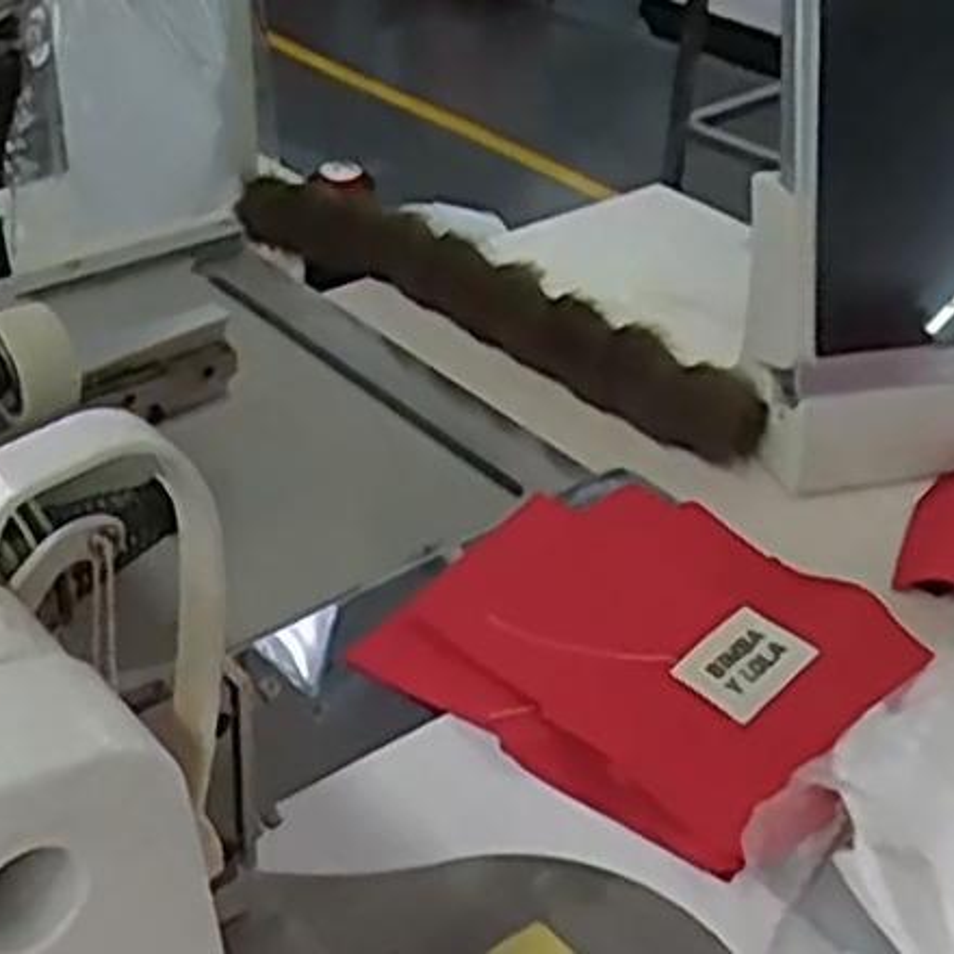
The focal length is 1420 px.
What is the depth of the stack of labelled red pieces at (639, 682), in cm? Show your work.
Edge pixels: (351, 663), (928, 652)
True span ≈ 22.5 cm
Apparent span = sqrt((928 - 351)^2 + (663 - 652)^2) = 577 px
Depth = focal length * true span / apparent span = 1420 * 22.5 / 577 = 55.4 cm
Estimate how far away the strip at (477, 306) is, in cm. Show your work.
Edge pixels: (247, 181), (763, 437)
True span ≈ 31.7 cm
Apparent span = sqrt((763 - 247)^2 + (437 - 181)^2) = 576 px
Depth = focal length * true span / apparent span = 1420 * 31.7 / 576 = 78.1 cm
